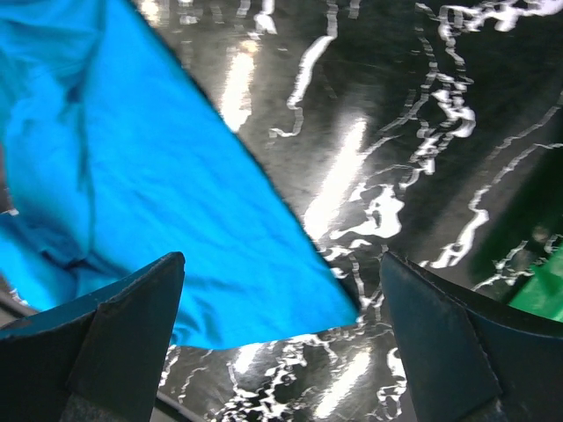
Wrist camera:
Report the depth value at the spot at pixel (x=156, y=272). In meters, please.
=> 0.12m
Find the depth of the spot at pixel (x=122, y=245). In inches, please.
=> 13in
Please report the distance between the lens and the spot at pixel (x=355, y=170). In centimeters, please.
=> 23cm
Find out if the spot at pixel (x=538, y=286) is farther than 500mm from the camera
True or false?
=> false
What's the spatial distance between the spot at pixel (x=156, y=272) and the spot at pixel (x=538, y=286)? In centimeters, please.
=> 22cm
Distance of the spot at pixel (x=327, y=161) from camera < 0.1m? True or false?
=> false
